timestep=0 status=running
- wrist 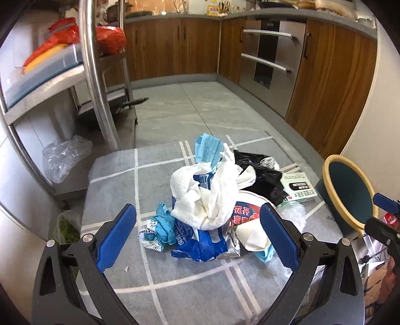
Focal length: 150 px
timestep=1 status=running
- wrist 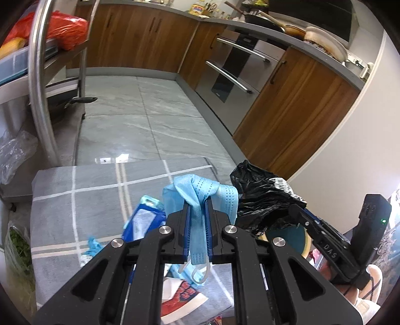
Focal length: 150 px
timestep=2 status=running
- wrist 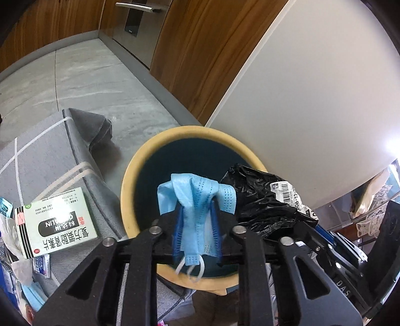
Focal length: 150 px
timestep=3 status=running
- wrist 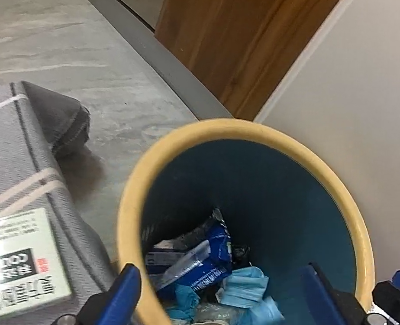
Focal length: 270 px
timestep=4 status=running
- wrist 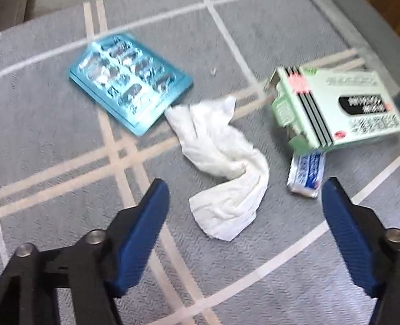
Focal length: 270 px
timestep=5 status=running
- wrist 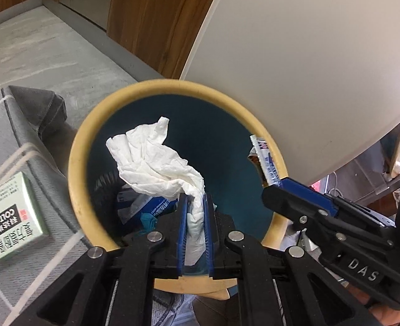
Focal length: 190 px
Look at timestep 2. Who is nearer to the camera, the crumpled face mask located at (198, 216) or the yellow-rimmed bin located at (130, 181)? The crumpled face mask
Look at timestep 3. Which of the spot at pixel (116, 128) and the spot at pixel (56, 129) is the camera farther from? The spot at pixel (116, 128)
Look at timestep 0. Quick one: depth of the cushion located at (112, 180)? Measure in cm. 29.9 cm
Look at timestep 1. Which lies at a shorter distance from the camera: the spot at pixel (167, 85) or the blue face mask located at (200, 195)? The blue face mask located at (200, 195)
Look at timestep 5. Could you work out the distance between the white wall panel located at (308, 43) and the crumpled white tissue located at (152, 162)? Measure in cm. 22.4 cm
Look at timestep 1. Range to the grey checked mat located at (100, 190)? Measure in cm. 28.8 cm
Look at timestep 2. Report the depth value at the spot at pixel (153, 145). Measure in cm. 21.7 cm
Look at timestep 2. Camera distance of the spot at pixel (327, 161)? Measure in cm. 19.6 cm
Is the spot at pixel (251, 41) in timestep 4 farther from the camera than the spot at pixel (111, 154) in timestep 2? No
